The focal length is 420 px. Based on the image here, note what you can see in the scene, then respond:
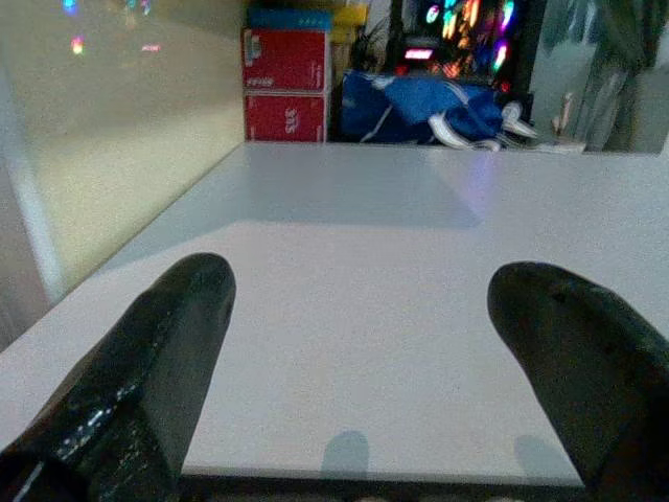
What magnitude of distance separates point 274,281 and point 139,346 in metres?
0.250

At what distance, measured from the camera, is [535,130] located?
3.117 ft

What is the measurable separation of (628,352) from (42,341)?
28.2 cm

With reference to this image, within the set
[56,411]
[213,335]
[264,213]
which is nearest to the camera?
[56,411]

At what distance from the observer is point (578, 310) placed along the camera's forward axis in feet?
0.248

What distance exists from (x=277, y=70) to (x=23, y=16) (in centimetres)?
54.6

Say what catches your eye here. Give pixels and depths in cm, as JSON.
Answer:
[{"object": "blue bag", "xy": [417, 106], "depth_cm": 85.9}]

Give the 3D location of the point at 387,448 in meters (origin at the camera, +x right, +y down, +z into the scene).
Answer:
(0.024, 0.088, 0.187)

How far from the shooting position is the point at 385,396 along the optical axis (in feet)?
0.698

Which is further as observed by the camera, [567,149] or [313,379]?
[567,149]

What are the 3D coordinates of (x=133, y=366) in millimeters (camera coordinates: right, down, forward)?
(-29, 17, 61)

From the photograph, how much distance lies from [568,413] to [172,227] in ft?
1.261

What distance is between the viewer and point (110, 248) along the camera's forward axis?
363 millimetres

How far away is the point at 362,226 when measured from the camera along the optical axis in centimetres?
41.7

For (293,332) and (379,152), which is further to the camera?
(379,152)

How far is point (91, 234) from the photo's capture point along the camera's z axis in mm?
335

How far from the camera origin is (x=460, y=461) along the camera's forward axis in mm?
182

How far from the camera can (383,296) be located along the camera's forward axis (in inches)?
11.73
